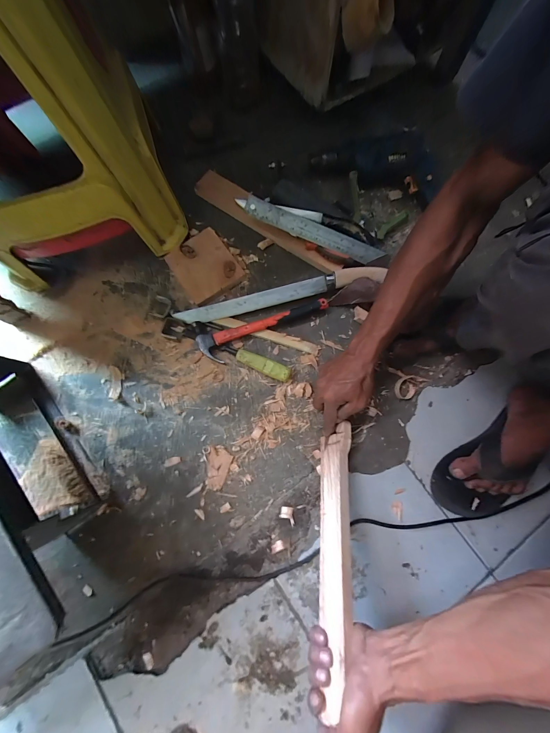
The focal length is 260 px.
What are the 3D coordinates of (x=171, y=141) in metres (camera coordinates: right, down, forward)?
(-0.226, -0.489, 0.567)

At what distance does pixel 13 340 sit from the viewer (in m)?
0.517

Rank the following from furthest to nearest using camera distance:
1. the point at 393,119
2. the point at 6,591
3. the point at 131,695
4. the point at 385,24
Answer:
the point at 393,119 > the point at 385,24 > the point at 131,695 > the point at 6,591

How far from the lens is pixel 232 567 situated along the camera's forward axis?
44.1 cm

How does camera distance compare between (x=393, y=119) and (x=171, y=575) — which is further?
(x=393, y=119)

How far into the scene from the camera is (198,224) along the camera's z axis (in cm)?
57.3

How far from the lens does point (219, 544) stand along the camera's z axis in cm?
45.3

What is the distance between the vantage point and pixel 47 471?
455 mm

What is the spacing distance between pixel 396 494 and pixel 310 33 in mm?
979

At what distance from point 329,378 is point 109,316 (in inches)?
17.84

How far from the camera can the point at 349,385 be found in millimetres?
398

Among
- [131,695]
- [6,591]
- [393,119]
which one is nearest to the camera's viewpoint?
[6,591]

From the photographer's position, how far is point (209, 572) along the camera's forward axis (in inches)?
17.33

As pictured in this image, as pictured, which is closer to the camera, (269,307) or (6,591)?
(6,591)

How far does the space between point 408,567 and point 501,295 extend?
0.453 meters

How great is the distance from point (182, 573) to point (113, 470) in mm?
215

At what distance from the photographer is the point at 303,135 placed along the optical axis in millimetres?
613

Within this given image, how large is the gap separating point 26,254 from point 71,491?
41.3 centimetres

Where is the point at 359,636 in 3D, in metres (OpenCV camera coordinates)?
(0.105, 0.335, 0.324)

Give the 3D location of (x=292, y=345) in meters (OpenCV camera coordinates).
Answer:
(0.035, -0.042, 0.518)

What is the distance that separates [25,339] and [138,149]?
41.2cm

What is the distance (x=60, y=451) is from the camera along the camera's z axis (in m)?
0.467

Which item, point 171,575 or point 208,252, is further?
point 208,252
